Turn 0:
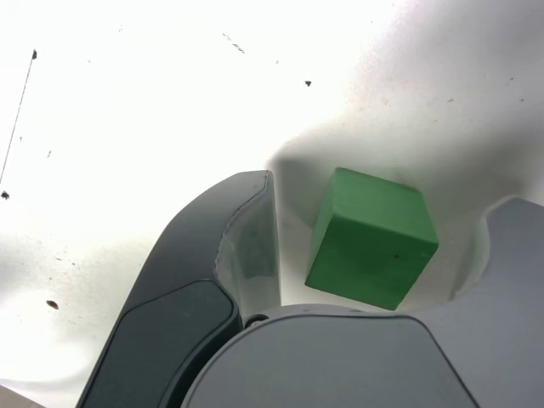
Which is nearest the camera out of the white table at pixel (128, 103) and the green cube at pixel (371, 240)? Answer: green cube
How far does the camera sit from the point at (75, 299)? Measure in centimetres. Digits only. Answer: 25.7
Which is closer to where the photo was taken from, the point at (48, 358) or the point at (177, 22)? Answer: point at (177, 22)
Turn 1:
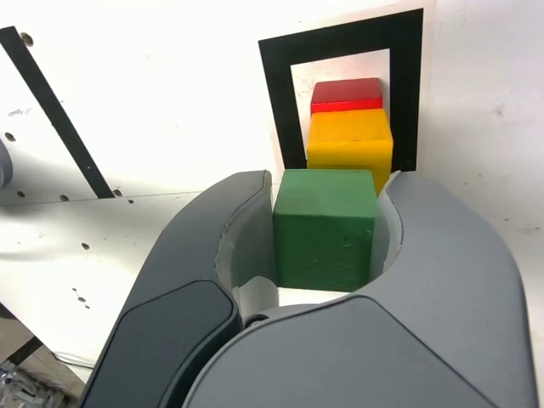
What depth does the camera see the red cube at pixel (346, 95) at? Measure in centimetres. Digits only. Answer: 19.2
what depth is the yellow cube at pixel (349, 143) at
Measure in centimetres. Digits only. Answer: 15.6
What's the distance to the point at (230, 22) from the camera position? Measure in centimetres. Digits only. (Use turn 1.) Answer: 20.7
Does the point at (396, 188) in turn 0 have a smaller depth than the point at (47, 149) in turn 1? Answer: yes
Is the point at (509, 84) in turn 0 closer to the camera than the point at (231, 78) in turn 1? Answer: yes
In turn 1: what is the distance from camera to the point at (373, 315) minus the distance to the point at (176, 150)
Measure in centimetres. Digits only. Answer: -21.2
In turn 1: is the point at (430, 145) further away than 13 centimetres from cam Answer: yes
